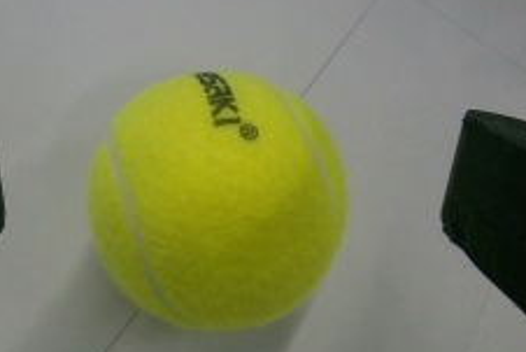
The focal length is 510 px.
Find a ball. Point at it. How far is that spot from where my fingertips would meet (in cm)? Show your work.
Where the fingertips would meet: at (213, 155), depth ≈ 10.8 cm
Ball: at (217, 203), depth ≈ 10.0 cm
Forward = object depth - fingertip depth = 10.0 - 10.8 = -0.8 cm
Right of the fingertips ≈ 0.1 cm
Down from the fingertips ≈ 1.0 cm
Straight-line distance = √(forward² + right² + down²) = √((-0.8)² + 0.1² + 1.0²) = 1.3 cm
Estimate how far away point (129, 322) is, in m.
0.15
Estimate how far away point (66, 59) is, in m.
0.18
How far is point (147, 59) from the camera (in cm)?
18.5
